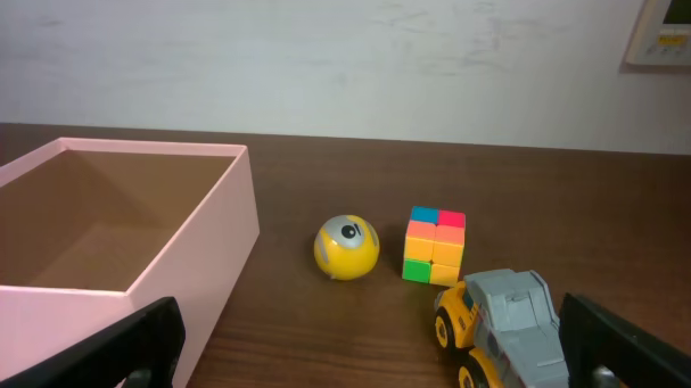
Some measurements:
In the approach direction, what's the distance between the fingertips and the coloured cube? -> 191 millimeters
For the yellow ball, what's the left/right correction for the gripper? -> Left: 13 millimeters
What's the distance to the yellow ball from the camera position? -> 304 millimeters
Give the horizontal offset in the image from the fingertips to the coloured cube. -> Right: 61 millimeters
